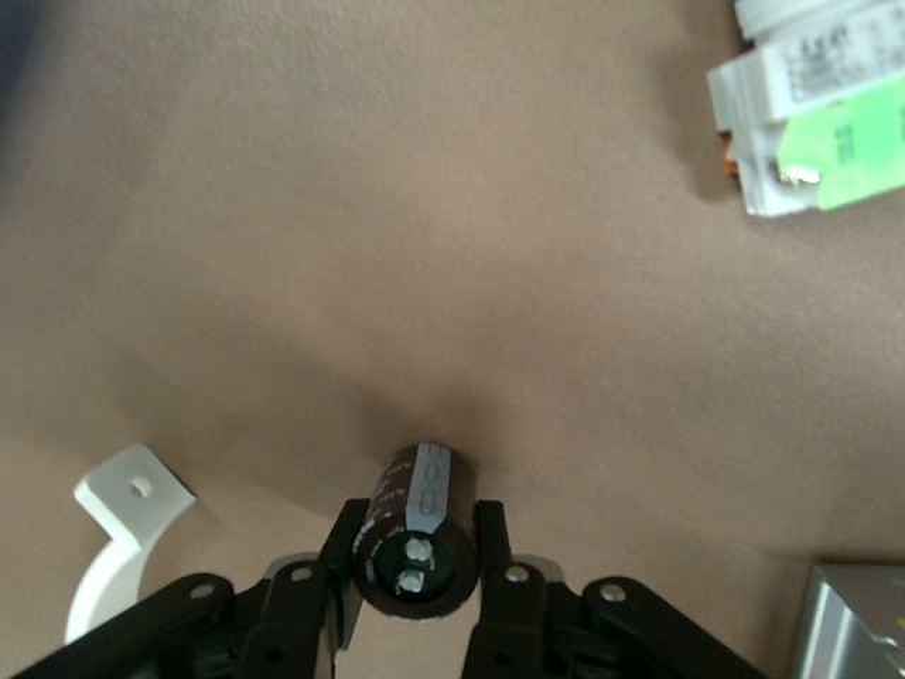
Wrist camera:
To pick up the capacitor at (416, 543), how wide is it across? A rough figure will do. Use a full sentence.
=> From the image, the width of the capacitor at (416, 543) is estimated at 0.03 meters.
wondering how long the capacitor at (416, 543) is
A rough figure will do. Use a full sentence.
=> Lengthwise, the capacitor at (416, 543) comes in at around 0.05 meters.
